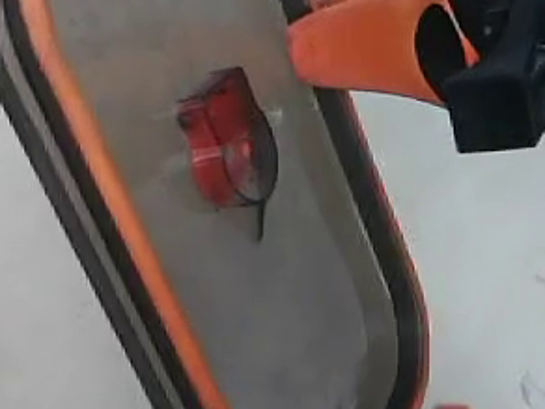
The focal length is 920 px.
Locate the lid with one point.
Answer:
(168, 256)

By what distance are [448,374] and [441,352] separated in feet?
0.042

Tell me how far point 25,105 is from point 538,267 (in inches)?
17.36

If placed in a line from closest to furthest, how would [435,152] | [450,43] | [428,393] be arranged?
[450,43], [428,393], [435,152]

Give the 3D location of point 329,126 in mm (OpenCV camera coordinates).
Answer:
(23, -32, 377)

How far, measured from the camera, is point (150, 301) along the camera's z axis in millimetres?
236

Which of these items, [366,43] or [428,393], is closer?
[366,43]

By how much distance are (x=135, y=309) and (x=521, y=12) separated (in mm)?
151

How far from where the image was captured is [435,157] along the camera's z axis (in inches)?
23.03

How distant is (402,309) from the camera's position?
15.22 inches

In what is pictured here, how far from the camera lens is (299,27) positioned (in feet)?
1.166

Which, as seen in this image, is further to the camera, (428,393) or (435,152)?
(435,152)

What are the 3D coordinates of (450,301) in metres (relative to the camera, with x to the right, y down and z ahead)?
(0.100, 0.055, 0.528)

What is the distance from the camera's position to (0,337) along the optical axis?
1.139ft

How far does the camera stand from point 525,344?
1.807 feet

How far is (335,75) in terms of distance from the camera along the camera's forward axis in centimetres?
34.8

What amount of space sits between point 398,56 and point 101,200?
0.463ft

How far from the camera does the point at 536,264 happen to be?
597 millimetres
